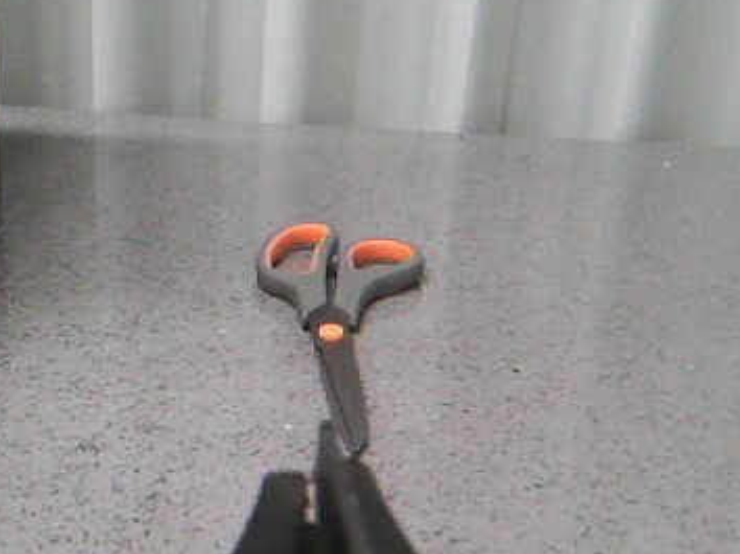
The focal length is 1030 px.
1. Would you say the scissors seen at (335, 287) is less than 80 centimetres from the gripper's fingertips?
yes
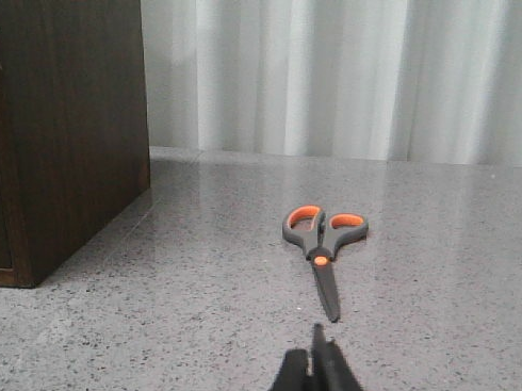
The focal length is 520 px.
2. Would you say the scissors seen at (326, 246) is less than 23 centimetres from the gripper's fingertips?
no
